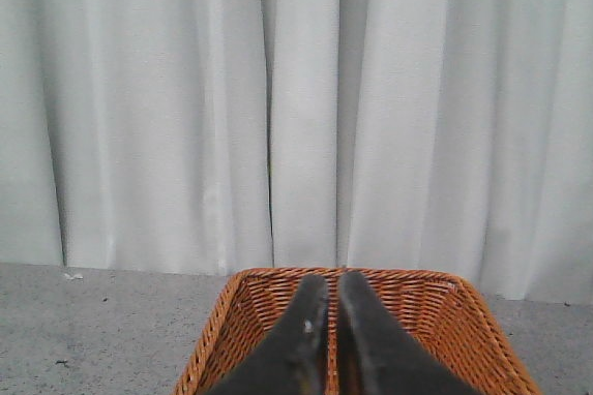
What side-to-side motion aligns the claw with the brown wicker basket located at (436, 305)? right by 4.4 in
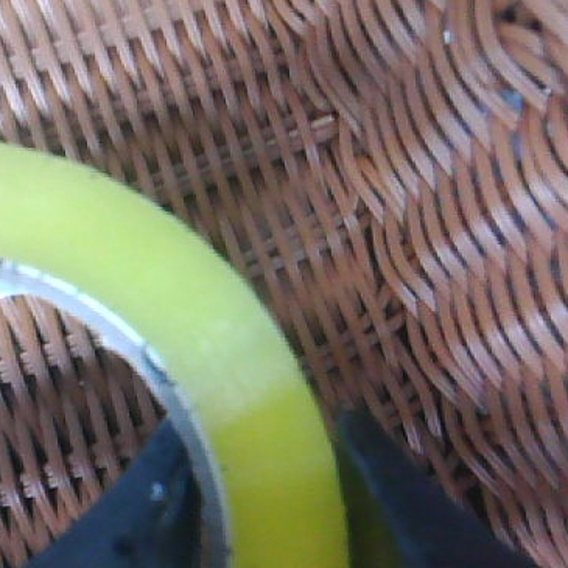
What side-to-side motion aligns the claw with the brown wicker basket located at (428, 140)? right by 1.3 in
